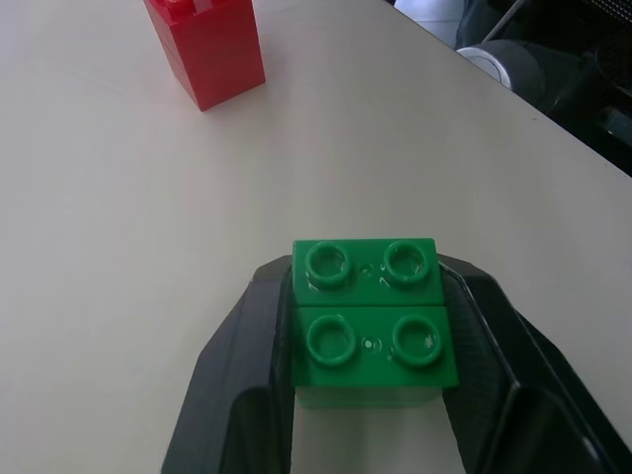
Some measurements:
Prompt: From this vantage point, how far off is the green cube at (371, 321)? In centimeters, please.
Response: 7.8 cm.

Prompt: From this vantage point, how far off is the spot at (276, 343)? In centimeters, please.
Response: 6.4 cm.

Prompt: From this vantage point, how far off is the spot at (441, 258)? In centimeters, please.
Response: 9.1 cm.

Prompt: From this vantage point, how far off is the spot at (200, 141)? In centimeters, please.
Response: 13.9 cm.

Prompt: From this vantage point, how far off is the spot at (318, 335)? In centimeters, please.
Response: 7.7 cm.

